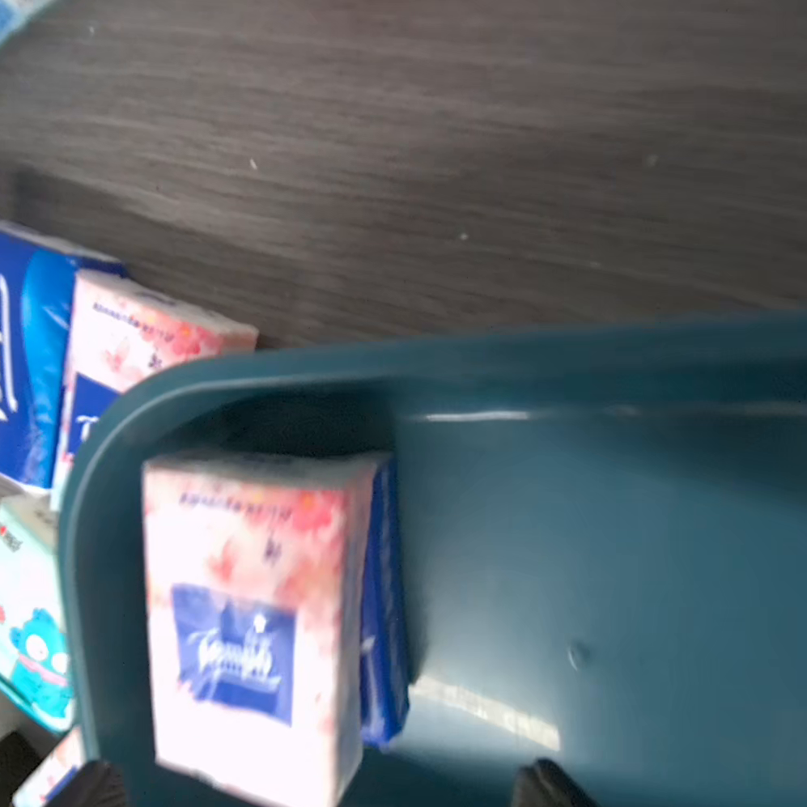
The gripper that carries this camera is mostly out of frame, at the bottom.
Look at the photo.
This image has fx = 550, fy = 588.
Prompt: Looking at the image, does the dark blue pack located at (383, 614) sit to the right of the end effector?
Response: Yes.

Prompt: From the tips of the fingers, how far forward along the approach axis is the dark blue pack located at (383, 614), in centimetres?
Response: 5.4 centimetres.

